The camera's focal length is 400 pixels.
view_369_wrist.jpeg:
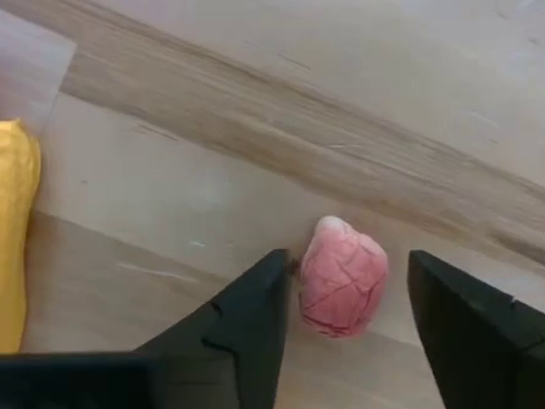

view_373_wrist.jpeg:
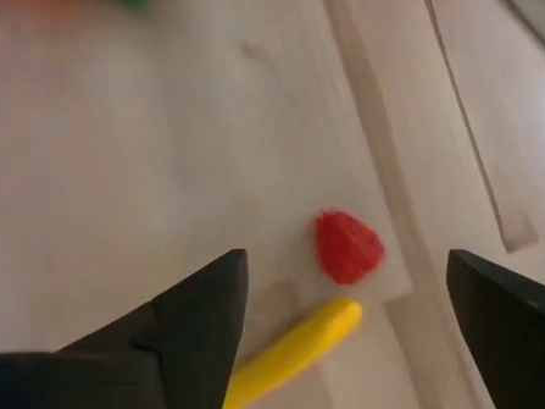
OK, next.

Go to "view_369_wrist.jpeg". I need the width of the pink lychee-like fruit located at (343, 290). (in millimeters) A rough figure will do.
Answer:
22 millimeters
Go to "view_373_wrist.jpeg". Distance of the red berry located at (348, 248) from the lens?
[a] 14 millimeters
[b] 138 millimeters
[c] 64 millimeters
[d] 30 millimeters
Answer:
b
